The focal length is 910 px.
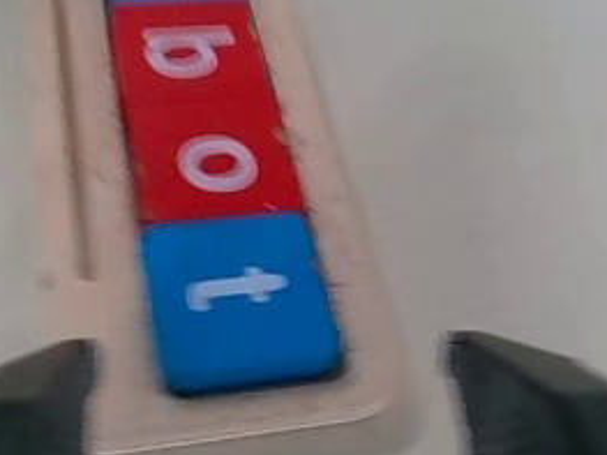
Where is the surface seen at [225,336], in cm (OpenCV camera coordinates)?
(-1.3, 1.7, 14.5)

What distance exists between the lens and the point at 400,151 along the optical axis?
0.191 m

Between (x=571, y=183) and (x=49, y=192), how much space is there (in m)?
0.108

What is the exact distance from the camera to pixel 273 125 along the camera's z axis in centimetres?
17.4

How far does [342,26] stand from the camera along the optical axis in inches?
8.27

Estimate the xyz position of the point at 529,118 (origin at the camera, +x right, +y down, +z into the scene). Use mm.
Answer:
(49, -23, 206)

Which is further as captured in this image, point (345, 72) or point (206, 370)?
point (345, 72)

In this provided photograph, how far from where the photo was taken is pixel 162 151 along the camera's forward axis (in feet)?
0.545

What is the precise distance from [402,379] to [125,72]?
0.079 meters

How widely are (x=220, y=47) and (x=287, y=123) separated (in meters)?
0.020

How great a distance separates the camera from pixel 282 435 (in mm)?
148

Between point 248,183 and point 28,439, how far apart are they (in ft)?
0.318

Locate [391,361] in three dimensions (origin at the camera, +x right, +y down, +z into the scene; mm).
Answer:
(15, 23, 158)

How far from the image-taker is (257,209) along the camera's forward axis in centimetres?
16.1

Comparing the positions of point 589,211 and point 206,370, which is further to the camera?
point 589,211

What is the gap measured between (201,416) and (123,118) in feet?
0.205

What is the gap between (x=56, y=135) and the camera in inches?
6.94

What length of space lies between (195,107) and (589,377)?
0.105m

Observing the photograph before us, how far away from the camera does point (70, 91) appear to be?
18.6cm

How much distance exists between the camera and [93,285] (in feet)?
0.516
